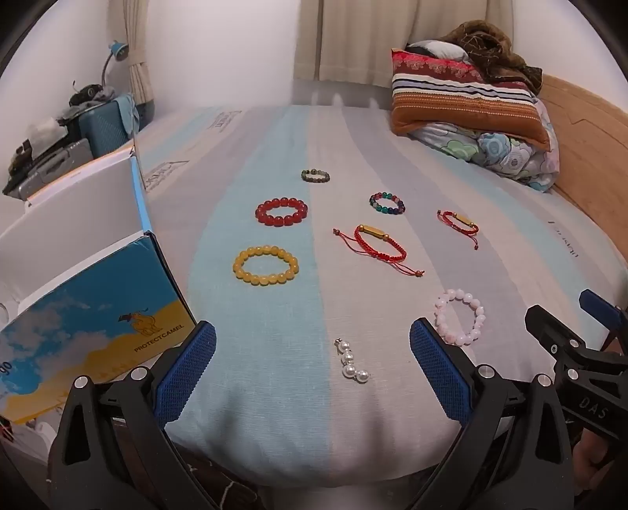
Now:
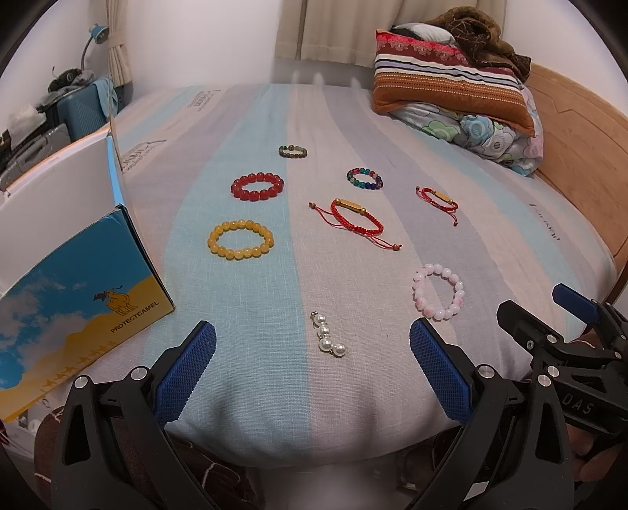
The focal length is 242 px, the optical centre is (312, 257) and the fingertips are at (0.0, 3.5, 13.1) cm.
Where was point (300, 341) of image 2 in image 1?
[323, 367]
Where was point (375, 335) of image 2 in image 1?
[397, 361]
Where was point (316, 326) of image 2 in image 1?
[340, 352]
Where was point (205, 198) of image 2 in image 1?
[230, 222]
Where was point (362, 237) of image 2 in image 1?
[385, 263]
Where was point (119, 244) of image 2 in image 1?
[146, 269]
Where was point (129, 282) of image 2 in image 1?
[155, 305]
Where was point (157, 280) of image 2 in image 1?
[184, 304]
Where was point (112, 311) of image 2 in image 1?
[137, 332]
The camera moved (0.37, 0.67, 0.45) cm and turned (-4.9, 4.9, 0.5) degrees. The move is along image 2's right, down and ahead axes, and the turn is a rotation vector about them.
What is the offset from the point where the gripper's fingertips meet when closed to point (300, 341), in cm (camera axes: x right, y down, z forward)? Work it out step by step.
Match in image 1: (323, 367)
Lens distortion: small
With the camera's turn undone = (323, 367) rotated by (4.9, -4.9, -0.5) degrees = (303, 343)
Shift in x = 303 − 300 = 3 px, too small to triangulate
Depth ≈ 19.2 cm
Right of the camera ≈ -1.0 cm
Down from the camera ≈ 6.9 cm
From the fingertips = (right, down, depth) − fingertips = (-1.0, 6.9, 19.2) − (0.0, 3.5, 13.1) = (-1.0, 3.4, 6.1) cm
Between the fingers? no
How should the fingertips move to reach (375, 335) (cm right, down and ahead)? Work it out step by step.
Match in image 1: (397, 361)
Lens distortion: too large to triangulate
Depth ≈ 20.1 cm
Right of the camera ≈ 5.6 cm
Down from the camera ≈ 6.9 cm
From the fingertips = (right, down, depth) − fingertips = (5.6, 6.9, 20.1) − (0.0, 3.5, 13.1) = (5.6, 3.4, 7.0) cm
Between the fingers? no
